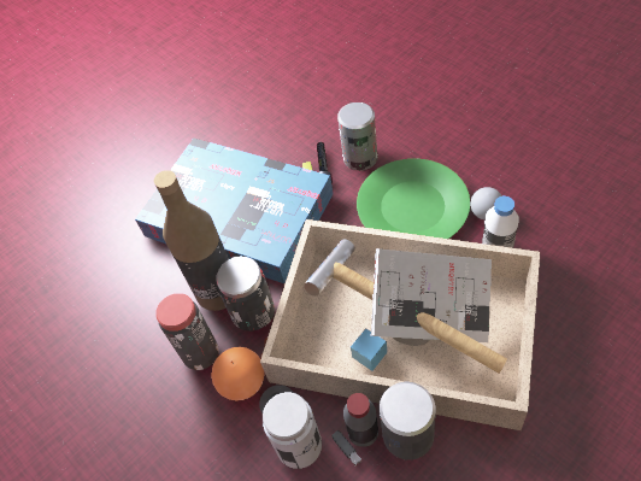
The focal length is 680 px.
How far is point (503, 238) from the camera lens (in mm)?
1077

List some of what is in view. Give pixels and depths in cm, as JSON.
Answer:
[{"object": "can", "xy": [407, 420], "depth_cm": 89.2}, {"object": "block", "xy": [369, 350], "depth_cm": 102.7}, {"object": "ball", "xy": [483, 201], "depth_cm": 114.4}, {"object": "plug", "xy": [346, 447], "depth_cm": 98.0}]

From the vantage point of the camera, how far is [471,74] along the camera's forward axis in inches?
54.88

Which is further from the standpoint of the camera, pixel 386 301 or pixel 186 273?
pixel 186 273

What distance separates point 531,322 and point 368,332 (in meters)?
0.243

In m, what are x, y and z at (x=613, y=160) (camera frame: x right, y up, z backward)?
(0.537, 0.145, -1.225)

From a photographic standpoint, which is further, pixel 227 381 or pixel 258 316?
pixel 258 316

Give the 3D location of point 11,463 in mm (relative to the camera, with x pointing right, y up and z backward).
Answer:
(-460, -331, -1040)

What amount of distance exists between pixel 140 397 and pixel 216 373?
14.9 centimetres

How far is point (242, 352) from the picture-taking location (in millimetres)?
1022

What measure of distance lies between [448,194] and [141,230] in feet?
1.827

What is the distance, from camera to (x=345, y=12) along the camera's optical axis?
5.099 ft

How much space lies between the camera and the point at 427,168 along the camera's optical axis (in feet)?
4.095

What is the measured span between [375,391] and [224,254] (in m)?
0.313

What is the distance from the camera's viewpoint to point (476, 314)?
1.024 m

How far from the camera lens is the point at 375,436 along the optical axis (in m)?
0.981

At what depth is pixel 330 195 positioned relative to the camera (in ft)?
4.090

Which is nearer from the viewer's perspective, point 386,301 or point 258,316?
point 386,301
